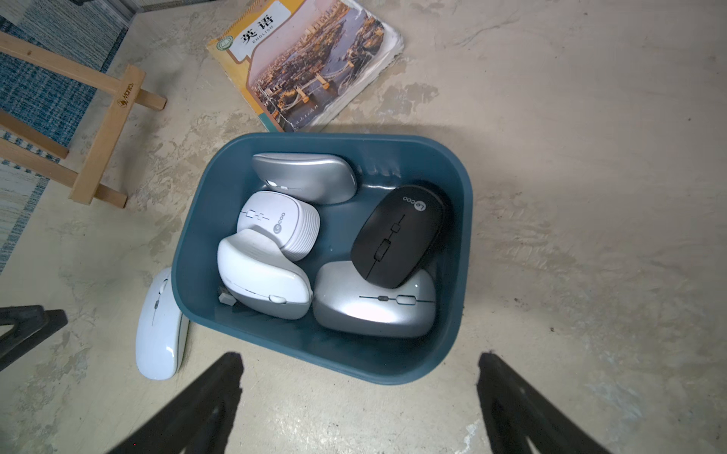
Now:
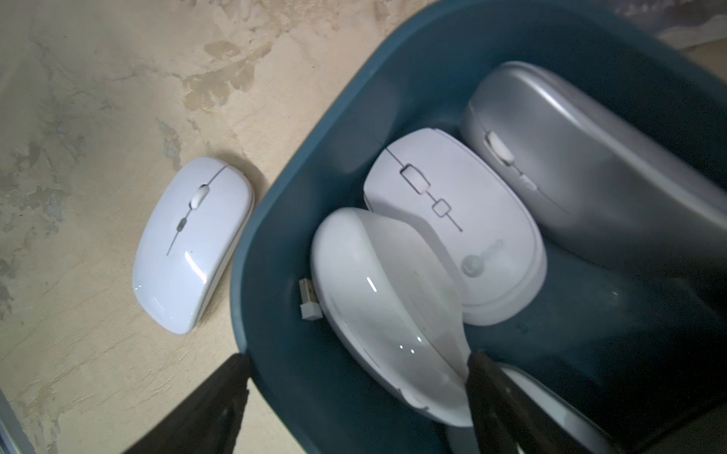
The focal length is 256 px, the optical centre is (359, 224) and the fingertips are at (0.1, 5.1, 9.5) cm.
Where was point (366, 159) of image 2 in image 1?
[235, 219]
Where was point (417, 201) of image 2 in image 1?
[252, 220]
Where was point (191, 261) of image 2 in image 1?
[165, 321]
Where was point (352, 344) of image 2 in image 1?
[243, 294]
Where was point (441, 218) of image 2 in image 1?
[261, 220]
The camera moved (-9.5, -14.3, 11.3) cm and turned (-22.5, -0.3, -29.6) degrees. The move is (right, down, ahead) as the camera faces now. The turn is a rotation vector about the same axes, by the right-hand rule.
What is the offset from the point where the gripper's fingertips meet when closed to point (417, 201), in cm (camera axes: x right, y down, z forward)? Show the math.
Match in image 1: (252, 220)
Lens distortion: small
Corrected for the turn = (252, 220) rotated by (22.5, 0.3, 29.6) degrees = (285, 56)
Parallax in y = 56 − 201 = -145 px
Pixels from centre = 56 − 224 = -168 px
Depth = (focal length × move down − pixels from centre × move ahead) ÷ parallax = (256 × (-14.3) − (-168) × 11.3) ÷ (-145) = (-3660.8 − (-1898.4)) ÷ (-145) = -1762.4 ÷ (-145) = 12.2 cm
Right of the camera = (x − centre x) × depth ÷ focal length = (417 − 359) × 12.2 ÷ 256 = 2.8 cm
Down from the camera = (y − centre y) × depth ÷ focal length = (201 − 224) × 12.2 ÷ 256 = -1.1 cm
From the fingertips = (right, down, depth) − fingertips = (2.8, -1.1, 12.2) − (0.1, 5.1, 9.5) = (2.7, -6.2, 2.7) cm
Between the fingers? no
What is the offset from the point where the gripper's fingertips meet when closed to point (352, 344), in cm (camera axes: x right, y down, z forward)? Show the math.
Match in image 1: (243, 294)
Lens distortion: small
Corrected for the turn = (243, 294) rotated by (22.5, 0.3, 29.6) degrees = (249, 129)
Parallax in y = 129 − 344 = -215 px
Pixels from centre = 129 − 224 = -95 px
Depth = (focal length × move down − pixels from centre × move ahead) ÷ parallax = (256 × (-14.3) − (-95) × 11.3) ÷ (-215) = (-3660.8 − (-1073.5)) ÷ (-215) = -2587.3 ÷ (-215) = 12.0 cm
Right of the camera ≈ -0.3 cm
Down from the camera ≈ 5.3 cm
From the fingertips = (right, down, depth) − fingertips = (-0.3, 5.3, 12.0) − (0.1, 5.1, 9.5) = (-0.4, 0.2, 2.5) cm
Between the fingers? no
